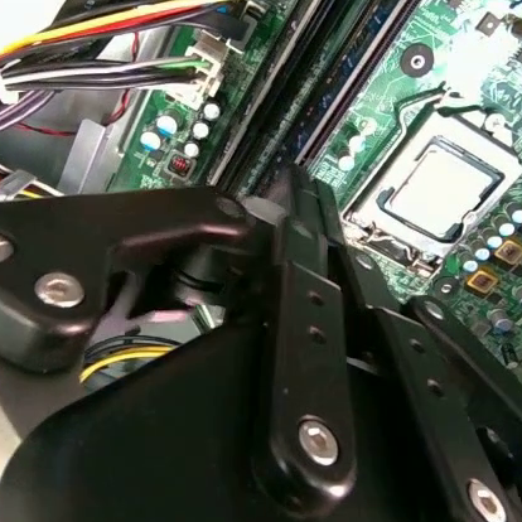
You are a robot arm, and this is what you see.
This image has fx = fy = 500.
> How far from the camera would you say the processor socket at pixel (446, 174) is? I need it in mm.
197
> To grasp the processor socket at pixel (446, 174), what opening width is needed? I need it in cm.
6.5
